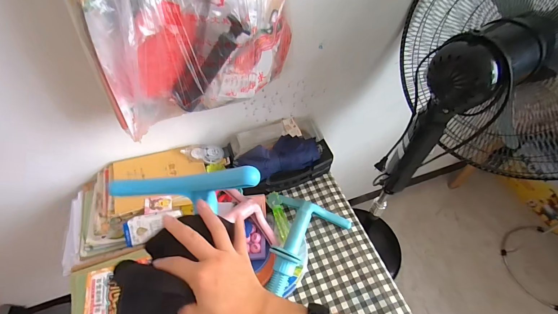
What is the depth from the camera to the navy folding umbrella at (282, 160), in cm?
70.2
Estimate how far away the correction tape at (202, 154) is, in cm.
74.0
